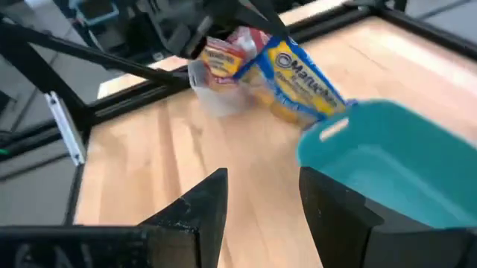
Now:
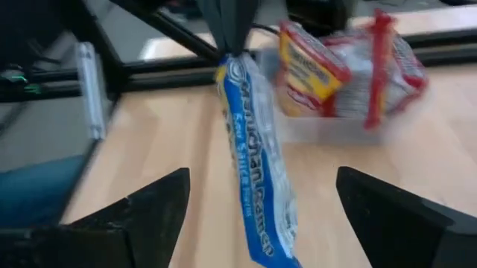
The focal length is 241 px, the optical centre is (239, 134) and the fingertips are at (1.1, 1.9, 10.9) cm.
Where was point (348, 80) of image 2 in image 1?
[245, 55]
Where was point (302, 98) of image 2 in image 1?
[224, 80]
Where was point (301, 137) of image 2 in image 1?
[233, 107]
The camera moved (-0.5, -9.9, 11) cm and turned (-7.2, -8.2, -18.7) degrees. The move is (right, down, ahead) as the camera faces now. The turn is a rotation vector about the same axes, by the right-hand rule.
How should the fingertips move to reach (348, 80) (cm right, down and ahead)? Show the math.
Match in image 1: (245, 55)
Lens distortion: small
Without the rotation = (245, 55) rotated by (7.2, 8.2, 18.7) degrees = (313, 31)
Shift in y = 31 - 80 = -49 px
Pixels from centre = 31 - 134 = -103 px
Depth = (focal length * move down - pixels from centre * move ahead) / shift = (241 * (-9.9) - (-103) * 11) / (-49) = (-2385.9 - (-1133)) / (-49) = -1252.9 / (-49) = 25.6 cm
Right of the camera = (x - centre x) * depth / focal length = (348 - 239) * 25.6 / 241 = 11.6 cm
Down from the camera = (y - centre y) * depth / focal length = (80 - 134) * 25.6 / 241 = -5.7 cm
From the fingertips = (right, down, depth) - fingertips = (11.6, -5.7, 25.6) - (1.1, 1.9, 10.9) = (10.5, -7.6, 14.7) cm
Between the fingers? no
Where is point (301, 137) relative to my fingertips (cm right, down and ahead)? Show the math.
Match in image 1: (233, 107)
Lens distortion: small
Without the rotation = (233, 107) rotated by (7.2, 8.2, 18.7) degrees = (282, 81)
Shift in y = 81 - 137 = -56 px
Pixels from centre = 81 - 134 = -53 px
Depth = (focal length * move down - pixels from centre * move ahead) / shift = (241 * (-9.9) - (-53) * 11) / (-56) = (-2385.9 - (-583)) / (-56) = -1802.9 / (-56) = 32.2 cm
Right of the camera = (x - centre x) * depth / focal length = (301 - 239) * 32.2 / 241 = 8.3 cm
Down from the camera = (y - centre y) * depth / focal length = (137 - 134) * 32.2 / 241 = 0.4 cm
From the fingertips = (right, down, depth) - fingertips = (8.3, 0.4, 32.2) - (1.1, 1.9, 10.9) = (7.2, -1.5, 21.3) cm
Between the fingers? no
